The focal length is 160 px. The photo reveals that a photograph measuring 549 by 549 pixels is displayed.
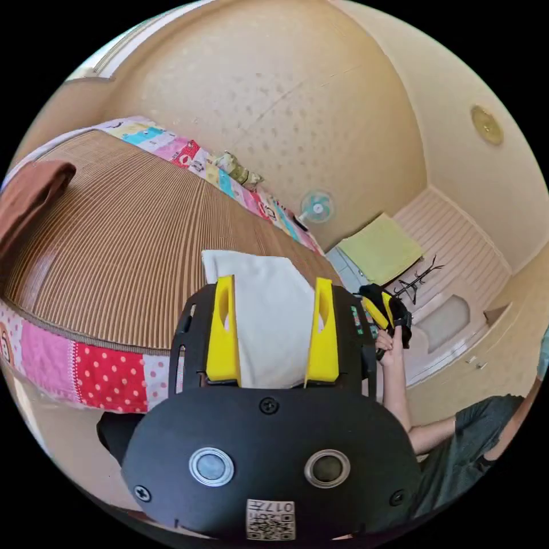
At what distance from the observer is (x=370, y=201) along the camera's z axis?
2.381 metres

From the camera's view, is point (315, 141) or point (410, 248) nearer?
point (315, 141)

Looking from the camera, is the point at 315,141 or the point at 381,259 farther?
the point at 381,259

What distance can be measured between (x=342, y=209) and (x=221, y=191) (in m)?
2.120

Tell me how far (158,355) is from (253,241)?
68.1 centimetres

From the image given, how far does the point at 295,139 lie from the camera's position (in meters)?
1.432

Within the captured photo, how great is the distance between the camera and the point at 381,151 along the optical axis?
1.646m

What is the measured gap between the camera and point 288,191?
6.426 feet

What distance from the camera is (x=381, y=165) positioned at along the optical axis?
1.843 meters

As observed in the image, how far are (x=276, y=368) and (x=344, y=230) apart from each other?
9.576ft

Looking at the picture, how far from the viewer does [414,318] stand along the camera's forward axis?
2133mm

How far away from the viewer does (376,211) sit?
2.587m

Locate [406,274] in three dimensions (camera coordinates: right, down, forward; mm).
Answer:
(2286, -88, 2339)

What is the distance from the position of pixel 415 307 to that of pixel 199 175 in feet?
11.028

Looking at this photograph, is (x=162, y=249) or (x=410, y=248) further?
(x=410, y=248)

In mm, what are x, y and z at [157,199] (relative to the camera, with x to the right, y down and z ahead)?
(-468, -310, 478)

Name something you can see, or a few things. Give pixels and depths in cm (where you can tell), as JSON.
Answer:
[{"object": "patchwork sheet", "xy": [86, 366]}, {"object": "white pants", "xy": [269, 311]}, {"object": "coat rack", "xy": [417, 280], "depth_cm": 217.3}, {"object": "small fan", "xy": [316, 207], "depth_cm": 186.5}, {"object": "brown garment", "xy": [31, 191]}]

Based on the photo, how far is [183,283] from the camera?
386 mm
